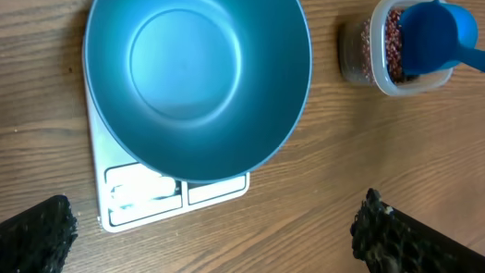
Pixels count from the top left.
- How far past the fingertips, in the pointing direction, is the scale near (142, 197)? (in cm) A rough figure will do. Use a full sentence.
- For the fingertips to be even with the scale near (142, 197), the arm must advance 14 cm.
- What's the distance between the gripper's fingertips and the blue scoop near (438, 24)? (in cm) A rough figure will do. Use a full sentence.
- The gap from the gripper tips to the blue scoop near (438, 24) is around 38 cm.
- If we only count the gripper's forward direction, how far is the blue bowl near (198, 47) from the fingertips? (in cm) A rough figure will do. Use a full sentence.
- The approach depth from the fingertips to the blue bowl near (198, 47) is about 19 cm.
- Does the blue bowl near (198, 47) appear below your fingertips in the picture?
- No.
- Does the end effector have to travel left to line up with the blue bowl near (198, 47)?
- yes
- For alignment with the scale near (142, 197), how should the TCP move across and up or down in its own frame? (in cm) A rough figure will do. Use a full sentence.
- The alignment correction needed for the scale near (142, 197) in the tool frame is 7 cm left and 12 cm down.
